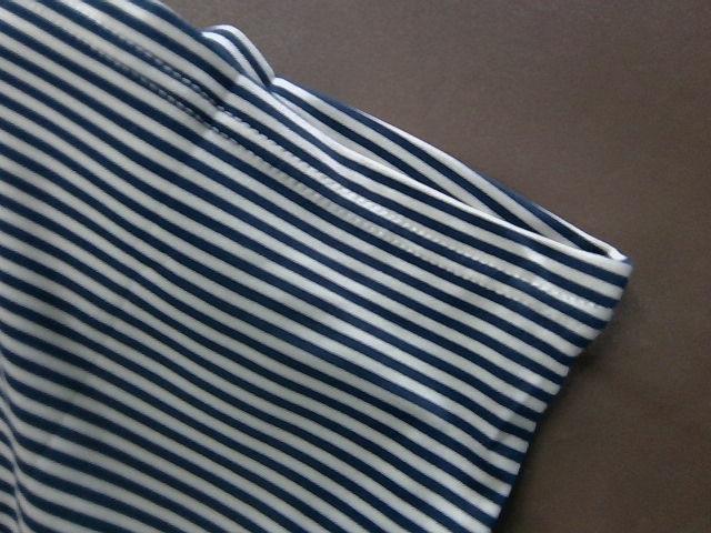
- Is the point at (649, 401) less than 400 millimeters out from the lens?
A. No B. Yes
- B
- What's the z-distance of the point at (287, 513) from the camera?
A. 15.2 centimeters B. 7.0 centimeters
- A
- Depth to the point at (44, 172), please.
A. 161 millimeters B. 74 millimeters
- A
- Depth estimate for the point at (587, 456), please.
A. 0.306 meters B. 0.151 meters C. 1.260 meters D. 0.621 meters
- B
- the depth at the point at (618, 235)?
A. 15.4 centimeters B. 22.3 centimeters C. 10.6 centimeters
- A
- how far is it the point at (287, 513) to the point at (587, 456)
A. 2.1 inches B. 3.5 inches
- B
